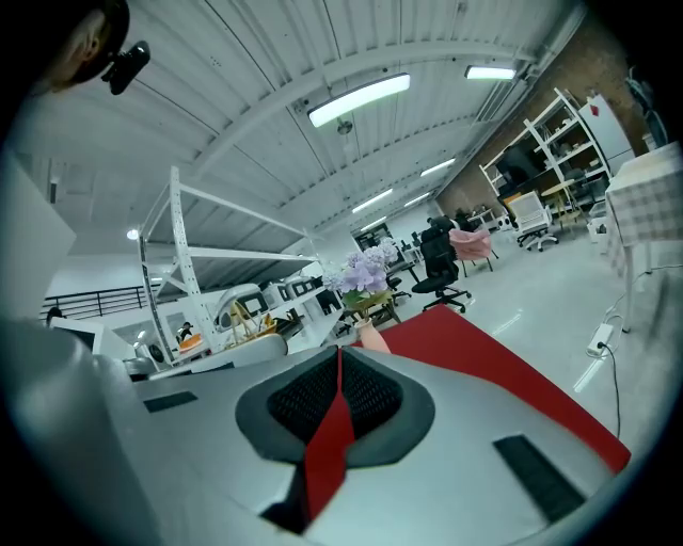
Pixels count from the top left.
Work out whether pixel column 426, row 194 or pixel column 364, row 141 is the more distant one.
pixel column 426, row 194
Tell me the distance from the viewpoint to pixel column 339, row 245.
about 507 cm
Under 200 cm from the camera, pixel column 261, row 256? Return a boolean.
true
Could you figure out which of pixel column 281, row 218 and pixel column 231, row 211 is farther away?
pixel column 281, row 218
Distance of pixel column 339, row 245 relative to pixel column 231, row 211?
about 410 cm
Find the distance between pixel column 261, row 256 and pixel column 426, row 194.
about 550 cm
